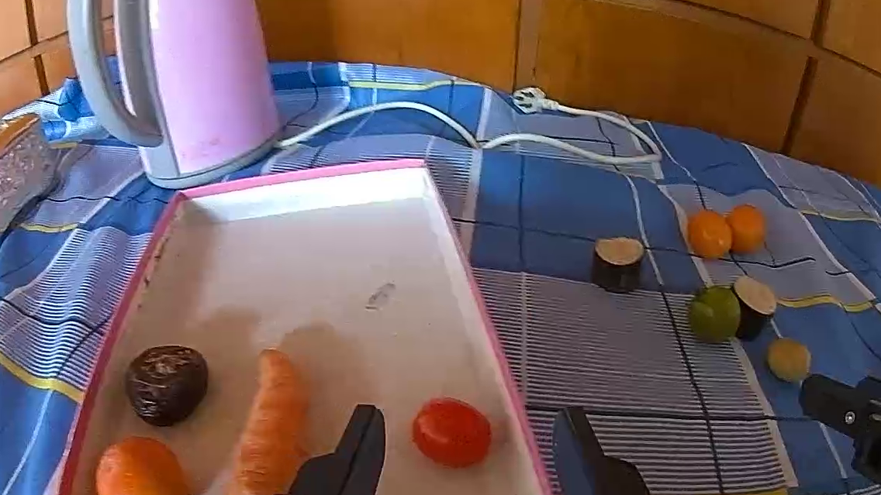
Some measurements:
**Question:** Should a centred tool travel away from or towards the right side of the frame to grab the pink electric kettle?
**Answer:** Away from

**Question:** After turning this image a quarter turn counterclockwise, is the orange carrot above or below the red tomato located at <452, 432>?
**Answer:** Below

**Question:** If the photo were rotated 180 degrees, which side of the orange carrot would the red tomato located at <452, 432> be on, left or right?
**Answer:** Left

